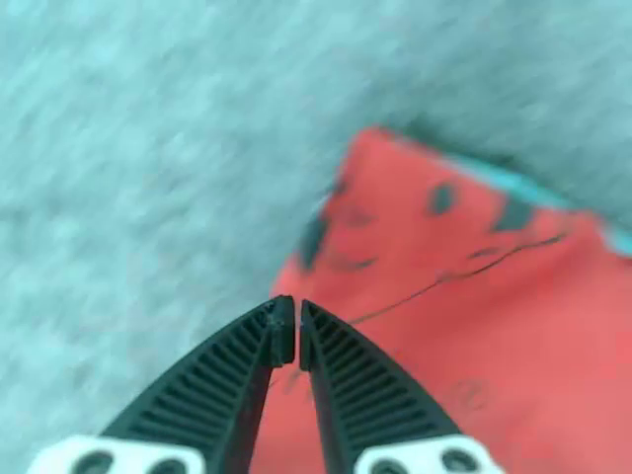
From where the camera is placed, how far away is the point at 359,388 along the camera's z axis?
95 millimetres

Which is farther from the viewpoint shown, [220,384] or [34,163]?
[34,163]

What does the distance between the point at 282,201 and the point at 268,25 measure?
0.07m

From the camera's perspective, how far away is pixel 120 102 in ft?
0.57

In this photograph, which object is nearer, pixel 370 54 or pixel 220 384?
pixel 220 384

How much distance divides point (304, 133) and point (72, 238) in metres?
0.10

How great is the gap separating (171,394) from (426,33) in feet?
0.54

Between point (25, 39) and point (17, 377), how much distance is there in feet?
0.45

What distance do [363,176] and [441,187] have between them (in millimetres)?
33

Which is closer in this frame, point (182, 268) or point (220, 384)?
point (220, 384)

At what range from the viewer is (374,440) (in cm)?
8.1

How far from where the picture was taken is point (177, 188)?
18.3cm

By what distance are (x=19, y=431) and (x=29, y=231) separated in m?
0.09

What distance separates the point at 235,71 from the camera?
0.18 m

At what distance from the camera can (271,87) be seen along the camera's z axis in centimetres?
18.0

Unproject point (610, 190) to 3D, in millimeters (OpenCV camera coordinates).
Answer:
(130, -22, 204)

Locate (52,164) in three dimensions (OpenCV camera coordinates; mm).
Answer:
(-108, -29, 177)

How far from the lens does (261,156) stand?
18.4 centimetres

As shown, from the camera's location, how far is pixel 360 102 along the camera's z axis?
0.18m

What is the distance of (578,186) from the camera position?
20.2 cm

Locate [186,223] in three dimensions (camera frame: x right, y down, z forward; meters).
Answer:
(-0.058, -0.006, 0.186)
